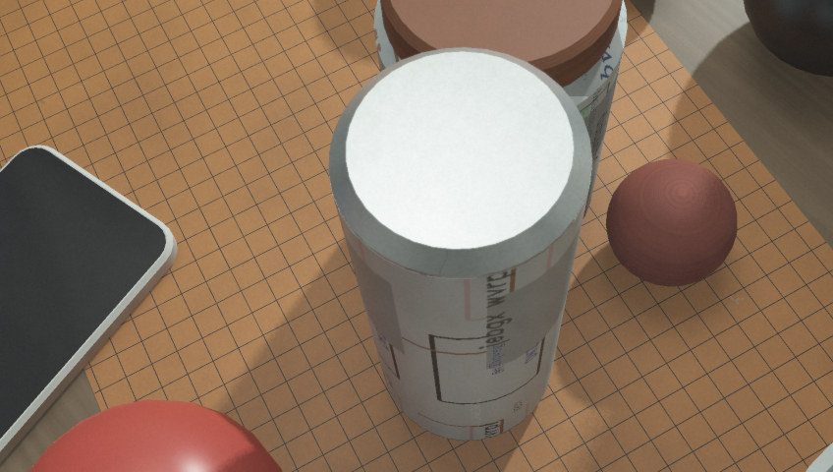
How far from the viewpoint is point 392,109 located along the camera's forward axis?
20.3 centimetres

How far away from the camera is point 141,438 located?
247 mm

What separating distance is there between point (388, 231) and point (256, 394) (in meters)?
0.144

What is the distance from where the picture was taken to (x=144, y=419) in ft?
0.833

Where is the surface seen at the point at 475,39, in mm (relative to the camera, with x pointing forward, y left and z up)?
(236, -14, 46)

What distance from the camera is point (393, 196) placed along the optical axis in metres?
0.194

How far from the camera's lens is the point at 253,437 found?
0.270 metres

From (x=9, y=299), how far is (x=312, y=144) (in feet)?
0.374

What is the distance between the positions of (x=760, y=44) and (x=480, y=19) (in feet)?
0.552

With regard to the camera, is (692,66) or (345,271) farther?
(692,66)

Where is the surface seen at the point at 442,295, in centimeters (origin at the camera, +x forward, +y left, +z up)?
(20.0, -0.5, -1.2)

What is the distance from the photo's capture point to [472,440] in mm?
304

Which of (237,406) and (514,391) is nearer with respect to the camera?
(514,391)

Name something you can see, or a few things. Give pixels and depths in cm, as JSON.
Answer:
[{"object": "ball", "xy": [671, 222], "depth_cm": 29.4}]

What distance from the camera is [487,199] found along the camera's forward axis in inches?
7.59

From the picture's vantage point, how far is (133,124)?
1.198 feet

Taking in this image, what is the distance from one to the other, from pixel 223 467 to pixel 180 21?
200 millimetres

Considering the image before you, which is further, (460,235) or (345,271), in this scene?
(345,271)
